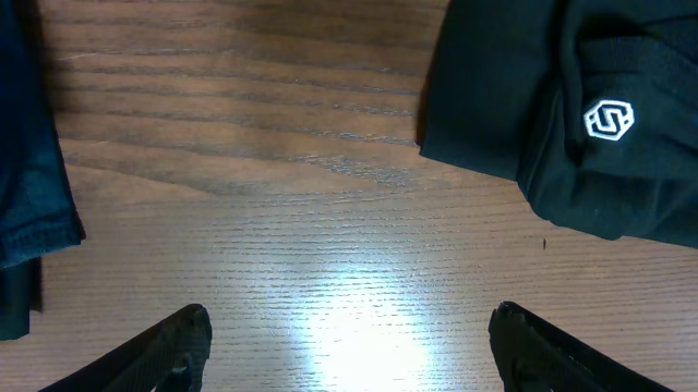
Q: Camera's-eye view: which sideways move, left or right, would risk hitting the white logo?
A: right
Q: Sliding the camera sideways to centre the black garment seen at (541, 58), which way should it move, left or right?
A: right
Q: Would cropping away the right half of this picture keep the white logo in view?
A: no
